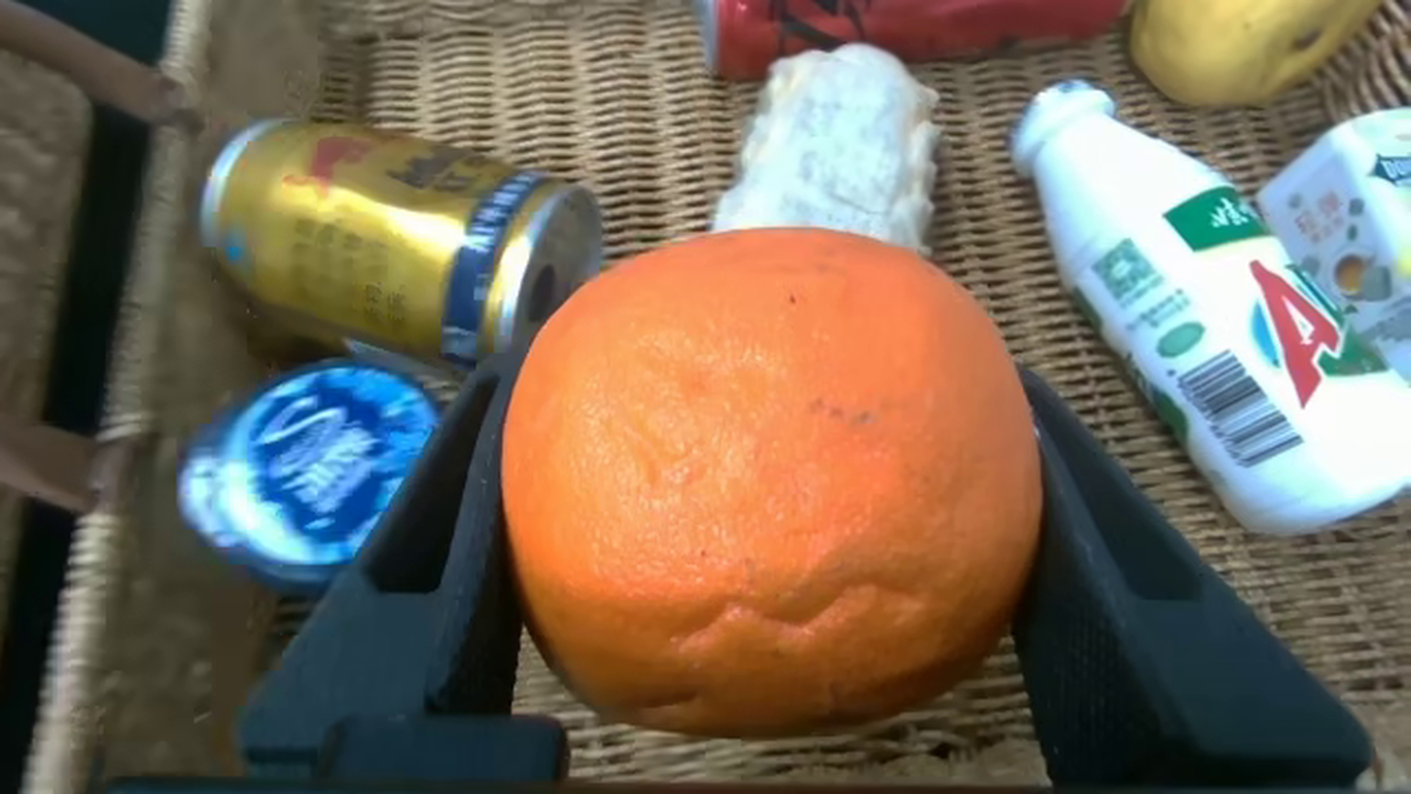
Moving the gold can seen at <393, 239> horizontally to reach the orange seen at <772, 451>: right or left?
Answer:
right
Image-space vertical direction of the orange seen at <772, 451> relative to the pale lumpy roll seen at <841, 142>: up or down?
Answer:
down
Which direction on screen, down or up, brings the orange seen at <772, 451> to the gold can seen at <393, 239>?
Answer:
up
Getting the pale lumpy roll seen at <841, 142> to the gold can seen at <393, 239> means moving it which way on screen, right or left?
Answer:
left
Given a 3 inches finger opening, is the orange seen at <772, 451> narrow enough? Yes or no?
Answer:
yes
Would a person carrying the orange seen at <772, 451> over to the small blue can seen at <300, 462> have to move it toward the right or the left side of the photo?
Answer:
left
Which way does the small blue can seen at <300, 462> have to go in the picture to reach the gold can seen at <393, 239>? Up or down?
Answer:
up
